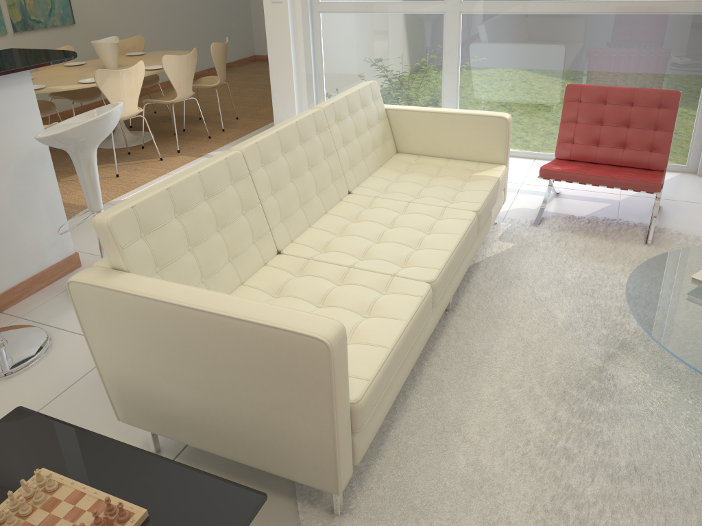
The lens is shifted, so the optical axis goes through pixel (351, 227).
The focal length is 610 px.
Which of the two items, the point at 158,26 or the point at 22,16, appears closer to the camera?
the point at 22,16

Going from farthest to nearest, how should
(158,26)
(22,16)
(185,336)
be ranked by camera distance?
1. (158,26)
2. (22,16)
3. (185,336)

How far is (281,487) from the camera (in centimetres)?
210

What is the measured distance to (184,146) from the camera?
596 centimetres

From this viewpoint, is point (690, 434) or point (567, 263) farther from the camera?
point (567, 263)

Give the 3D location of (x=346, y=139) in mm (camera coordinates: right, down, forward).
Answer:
(-25, -498, 3441)

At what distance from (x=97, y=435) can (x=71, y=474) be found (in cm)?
15

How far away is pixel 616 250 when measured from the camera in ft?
11.7

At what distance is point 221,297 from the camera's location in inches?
71.9

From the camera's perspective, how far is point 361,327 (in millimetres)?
2202

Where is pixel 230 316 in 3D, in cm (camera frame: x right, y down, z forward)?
(-35, 26, 174)

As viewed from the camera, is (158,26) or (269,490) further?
(158,26)

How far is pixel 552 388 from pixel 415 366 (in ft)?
1.89

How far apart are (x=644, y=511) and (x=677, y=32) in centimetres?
370

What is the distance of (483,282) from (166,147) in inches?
150

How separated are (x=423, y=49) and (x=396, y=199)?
2.42 metres

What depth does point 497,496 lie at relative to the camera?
202 centimetres

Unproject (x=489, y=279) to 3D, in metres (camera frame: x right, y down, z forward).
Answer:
(0.76, 0.29, 3.34)

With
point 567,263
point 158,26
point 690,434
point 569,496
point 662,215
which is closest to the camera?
point 569,496

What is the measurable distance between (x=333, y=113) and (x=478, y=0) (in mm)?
2266

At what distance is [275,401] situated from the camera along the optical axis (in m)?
1.80

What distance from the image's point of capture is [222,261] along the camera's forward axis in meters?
2.41

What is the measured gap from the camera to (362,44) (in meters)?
5.44
